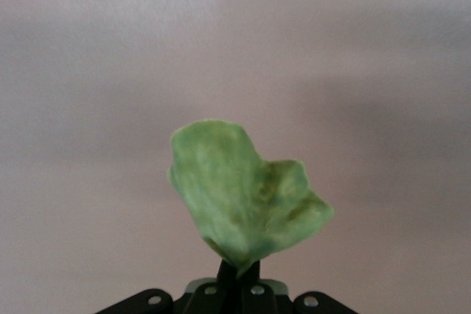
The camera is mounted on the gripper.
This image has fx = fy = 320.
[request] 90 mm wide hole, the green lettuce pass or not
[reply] Yep
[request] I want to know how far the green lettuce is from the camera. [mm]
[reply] 141 mm
